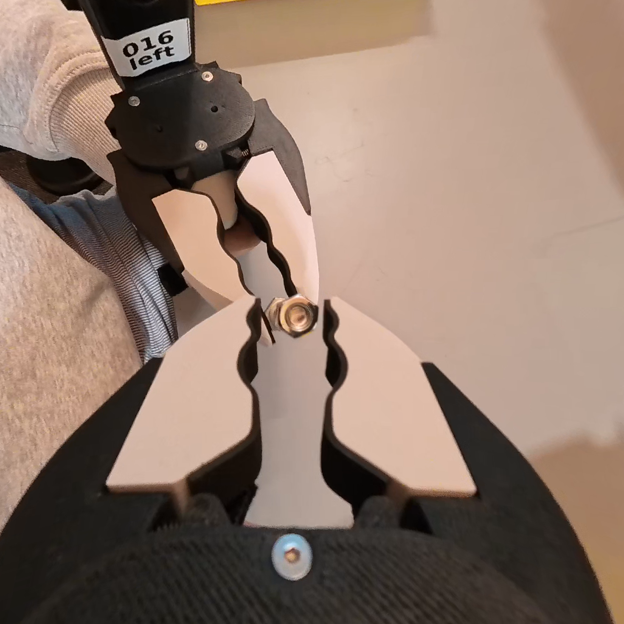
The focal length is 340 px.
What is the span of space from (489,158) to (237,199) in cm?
29.6

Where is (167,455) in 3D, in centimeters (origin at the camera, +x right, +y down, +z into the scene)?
(-2.9, 2.9, 6.7)

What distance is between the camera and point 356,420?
78 millimetres

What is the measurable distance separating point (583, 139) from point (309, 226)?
373 mm

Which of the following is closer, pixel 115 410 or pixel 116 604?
pixel 116 604

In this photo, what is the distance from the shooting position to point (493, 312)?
1.037 feet

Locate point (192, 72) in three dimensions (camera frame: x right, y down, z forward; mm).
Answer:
(-64, -126, 181)

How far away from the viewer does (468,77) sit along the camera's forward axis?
0.379 meters

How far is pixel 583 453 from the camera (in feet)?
0.967

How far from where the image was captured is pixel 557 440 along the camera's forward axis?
0.294 metres

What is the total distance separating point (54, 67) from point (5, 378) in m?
0.207

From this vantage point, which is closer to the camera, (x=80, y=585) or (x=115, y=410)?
(x=80, y=585)

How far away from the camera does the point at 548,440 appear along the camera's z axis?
293 millimetres

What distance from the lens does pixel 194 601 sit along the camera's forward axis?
0.044 meters

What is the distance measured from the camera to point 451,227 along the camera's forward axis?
1.088 ft

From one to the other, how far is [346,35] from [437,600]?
0.463 meters

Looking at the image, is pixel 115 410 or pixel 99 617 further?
pixel 115 410

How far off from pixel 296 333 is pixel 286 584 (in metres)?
0.098

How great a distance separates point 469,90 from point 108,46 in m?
0.360

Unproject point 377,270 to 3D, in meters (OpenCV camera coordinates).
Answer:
(0.057, -0.036, 0.311)

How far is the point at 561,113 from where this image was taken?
384mm
